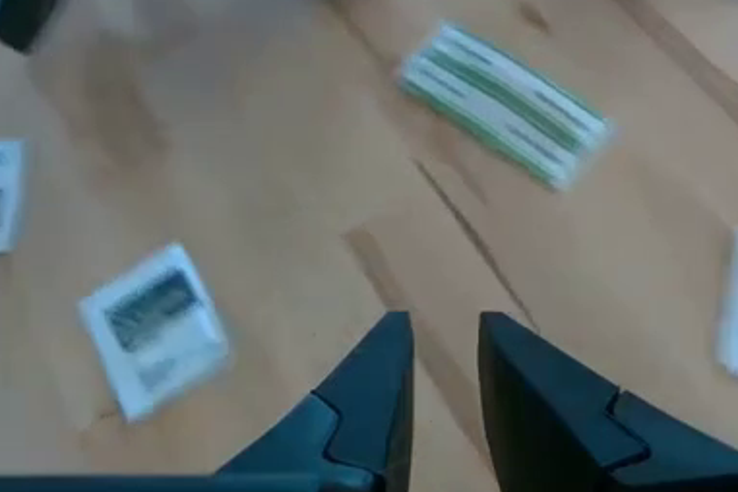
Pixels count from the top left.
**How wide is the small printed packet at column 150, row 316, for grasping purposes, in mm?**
51

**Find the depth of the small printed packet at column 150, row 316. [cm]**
25.8

